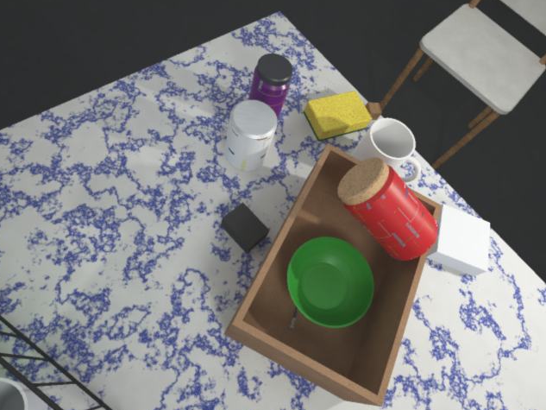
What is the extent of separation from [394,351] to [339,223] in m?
0.244

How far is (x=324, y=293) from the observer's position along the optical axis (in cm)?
60.4

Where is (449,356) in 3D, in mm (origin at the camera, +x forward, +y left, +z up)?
(610, -285, -243)

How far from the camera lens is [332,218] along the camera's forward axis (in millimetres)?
664

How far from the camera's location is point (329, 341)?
1.901 feet

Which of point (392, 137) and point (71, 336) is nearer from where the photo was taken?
point (71, 336)

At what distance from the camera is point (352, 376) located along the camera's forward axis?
548mm

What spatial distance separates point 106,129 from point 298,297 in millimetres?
425

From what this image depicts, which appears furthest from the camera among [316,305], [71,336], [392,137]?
[392,137]

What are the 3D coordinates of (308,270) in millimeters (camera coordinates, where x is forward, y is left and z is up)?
(613, -58, -106)

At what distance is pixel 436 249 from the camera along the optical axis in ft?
2.106

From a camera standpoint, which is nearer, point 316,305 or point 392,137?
point 316,305

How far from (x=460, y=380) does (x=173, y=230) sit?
509mm

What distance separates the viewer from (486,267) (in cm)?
64.5

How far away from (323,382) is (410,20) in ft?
7.532

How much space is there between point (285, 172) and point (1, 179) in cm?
44.4

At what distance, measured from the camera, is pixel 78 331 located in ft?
1.721

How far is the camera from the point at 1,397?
461 millimetres

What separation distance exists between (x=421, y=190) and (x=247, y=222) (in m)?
0.357

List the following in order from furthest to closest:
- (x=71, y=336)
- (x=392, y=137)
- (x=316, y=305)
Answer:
(x=392, y=137) → (x=316, y=305) → (x=71, y=336)

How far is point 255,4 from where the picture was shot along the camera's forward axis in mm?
2010

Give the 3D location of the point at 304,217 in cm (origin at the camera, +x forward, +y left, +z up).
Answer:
(65.4, -5.6, -2.2)
